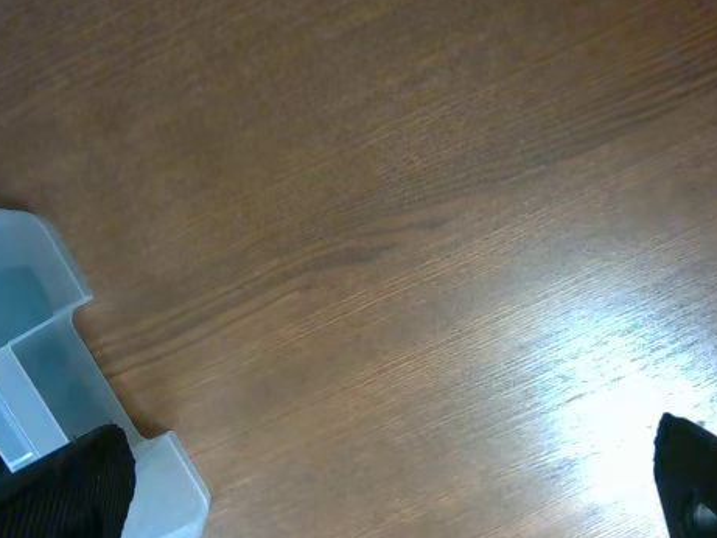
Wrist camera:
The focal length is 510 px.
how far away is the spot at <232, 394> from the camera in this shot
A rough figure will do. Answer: 34 centimetres.
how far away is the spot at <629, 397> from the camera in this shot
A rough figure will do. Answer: 35 centimetres.
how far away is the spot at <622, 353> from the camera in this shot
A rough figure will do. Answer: 34 centimetres.
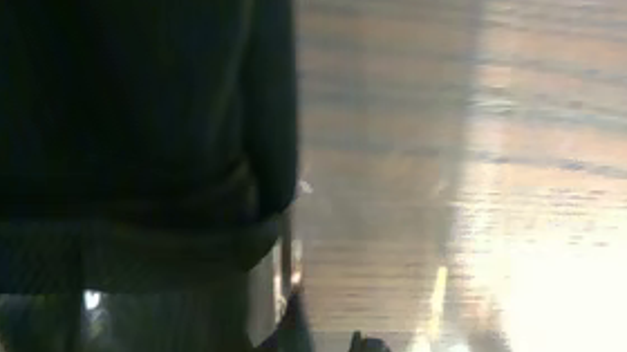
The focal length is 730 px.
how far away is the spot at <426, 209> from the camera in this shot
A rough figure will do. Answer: 16 centimetres.
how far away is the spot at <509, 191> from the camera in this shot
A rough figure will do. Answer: 16 centimetres.
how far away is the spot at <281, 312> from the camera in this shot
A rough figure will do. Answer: 16 centimetres.
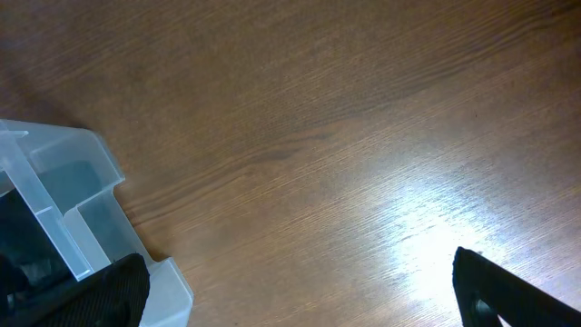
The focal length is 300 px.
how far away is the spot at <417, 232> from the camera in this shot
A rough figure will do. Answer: 35 centimetres.
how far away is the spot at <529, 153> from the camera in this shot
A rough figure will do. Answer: 34 centimetres.
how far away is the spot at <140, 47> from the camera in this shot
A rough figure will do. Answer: 31 centimetres.
